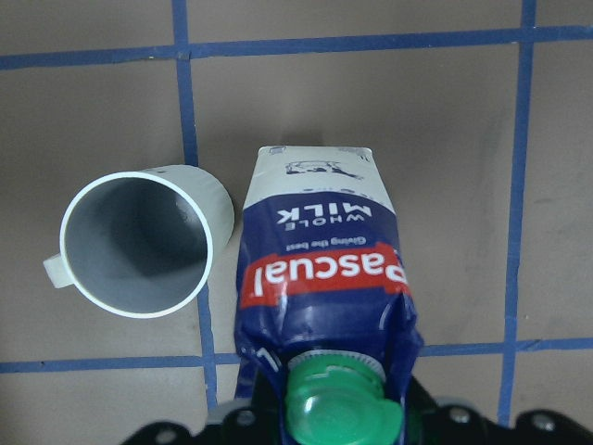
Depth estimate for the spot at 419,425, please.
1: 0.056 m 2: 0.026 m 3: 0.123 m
3
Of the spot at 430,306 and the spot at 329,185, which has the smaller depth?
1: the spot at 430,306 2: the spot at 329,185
2
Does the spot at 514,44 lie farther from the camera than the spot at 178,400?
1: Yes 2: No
2
